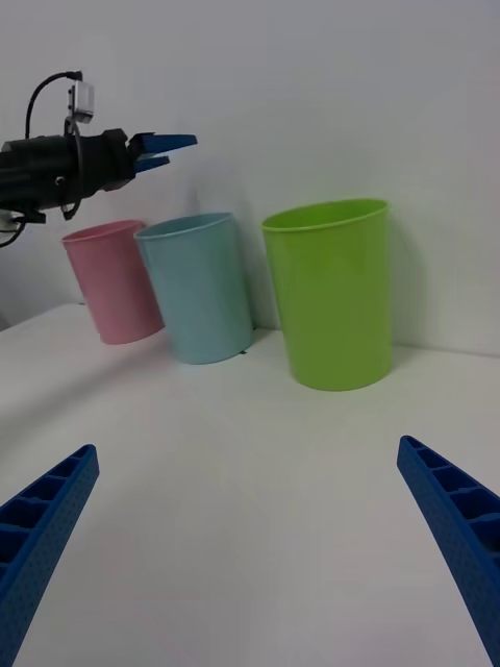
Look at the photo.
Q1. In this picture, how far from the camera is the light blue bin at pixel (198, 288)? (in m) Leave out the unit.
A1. 0.593

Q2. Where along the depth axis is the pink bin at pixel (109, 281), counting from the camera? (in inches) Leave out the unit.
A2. 29.0

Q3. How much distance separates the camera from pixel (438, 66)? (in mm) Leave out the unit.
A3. 404

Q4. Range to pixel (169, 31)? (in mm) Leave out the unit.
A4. 566

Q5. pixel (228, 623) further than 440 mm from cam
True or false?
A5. false

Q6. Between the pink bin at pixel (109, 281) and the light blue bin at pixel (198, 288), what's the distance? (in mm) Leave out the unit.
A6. 228

